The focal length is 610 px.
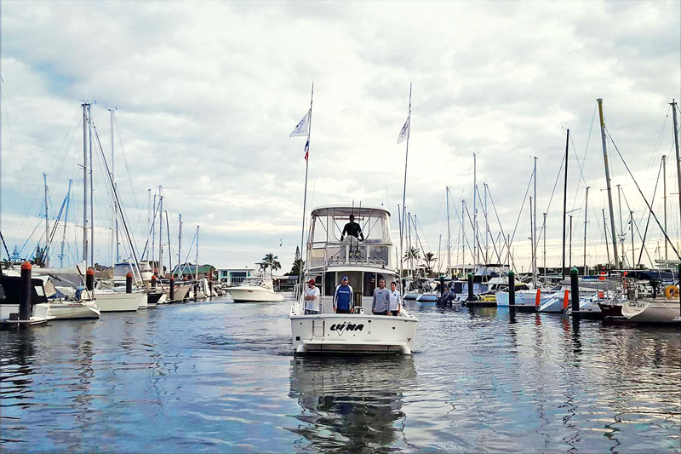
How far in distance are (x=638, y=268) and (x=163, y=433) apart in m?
34.8

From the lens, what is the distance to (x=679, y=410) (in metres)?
11.2

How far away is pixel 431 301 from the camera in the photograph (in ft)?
232

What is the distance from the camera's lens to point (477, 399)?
40.7 ft

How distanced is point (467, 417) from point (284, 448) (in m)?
3.61

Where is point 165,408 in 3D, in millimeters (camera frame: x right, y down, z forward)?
(-3242, 3360, 11320)

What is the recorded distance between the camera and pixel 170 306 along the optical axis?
5834 cm

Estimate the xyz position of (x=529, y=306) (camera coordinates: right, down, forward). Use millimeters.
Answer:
(15144, 6358, 49062)

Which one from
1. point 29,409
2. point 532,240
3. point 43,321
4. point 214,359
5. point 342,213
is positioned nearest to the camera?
point 29,409

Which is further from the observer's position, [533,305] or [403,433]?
[533,305]

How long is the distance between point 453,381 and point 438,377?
56 cm

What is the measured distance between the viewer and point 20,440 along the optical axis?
9.13 metres

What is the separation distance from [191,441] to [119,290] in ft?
157

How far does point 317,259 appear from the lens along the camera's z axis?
21.4 meters

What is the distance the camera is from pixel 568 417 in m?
10.7

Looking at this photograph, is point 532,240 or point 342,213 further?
point 532,240

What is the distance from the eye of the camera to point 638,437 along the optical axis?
941 cm

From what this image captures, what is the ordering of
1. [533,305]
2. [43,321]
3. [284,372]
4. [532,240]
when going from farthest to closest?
1. [532,240]
2. [533,305]
3. [43,321]
4. [284,372]

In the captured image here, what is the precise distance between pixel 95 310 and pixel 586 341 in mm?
26637

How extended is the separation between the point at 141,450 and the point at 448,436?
4544 millimetres

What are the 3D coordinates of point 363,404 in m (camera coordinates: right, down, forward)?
(0.43, 3.38, 11.67)

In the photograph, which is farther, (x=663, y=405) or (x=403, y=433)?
(x=663, y=405)

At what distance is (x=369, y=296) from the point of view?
1989 cm
